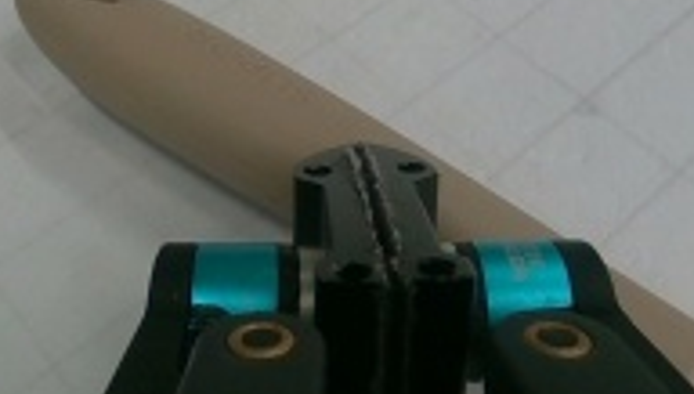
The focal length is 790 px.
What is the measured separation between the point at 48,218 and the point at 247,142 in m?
0.039

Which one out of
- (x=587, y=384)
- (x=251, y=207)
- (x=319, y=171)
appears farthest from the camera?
(x=251, y=207)

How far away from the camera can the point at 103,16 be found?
12.0 cm

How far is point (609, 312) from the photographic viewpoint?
0.249ft

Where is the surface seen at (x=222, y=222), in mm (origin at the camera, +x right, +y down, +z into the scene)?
(-19, 4, 119)

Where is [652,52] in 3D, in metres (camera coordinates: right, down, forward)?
(0.054, -0.026, 0.146)

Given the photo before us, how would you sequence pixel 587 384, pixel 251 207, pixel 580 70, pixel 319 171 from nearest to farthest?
pixel 587 384 < pixel 319 171 < pixel 251 207 < pixel 580 70

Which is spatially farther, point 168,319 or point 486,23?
point 486,23

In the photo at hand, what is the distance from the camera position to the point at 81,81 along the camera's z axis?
0.125 meters

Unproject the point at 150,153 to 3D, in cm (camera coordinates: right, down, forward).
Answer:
(-3.3, -0.7, 12.8)

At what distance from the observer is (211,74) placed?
111 mm

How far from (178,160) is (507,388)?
7.6cm

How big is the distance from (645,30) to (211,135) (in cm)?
8.7

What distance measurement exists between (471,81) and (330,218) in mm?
68

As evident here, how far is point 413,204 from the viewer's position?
82 millimetres

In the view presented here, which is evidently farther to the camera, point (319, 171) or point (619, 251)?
point (619, 251)

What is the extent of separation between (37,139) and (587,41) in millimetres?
99

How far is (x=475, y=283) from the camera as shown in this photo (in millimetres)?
73

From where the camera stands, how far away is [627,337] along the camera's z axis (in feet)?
0.249

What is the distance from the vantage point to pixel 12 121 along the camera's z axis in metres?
0.130

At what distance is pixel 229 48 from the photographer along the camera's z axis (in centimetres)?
11.8

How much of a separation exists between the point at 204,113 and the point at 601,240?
0.064 metres

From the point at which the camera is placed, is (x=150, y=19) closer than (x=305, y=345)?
No
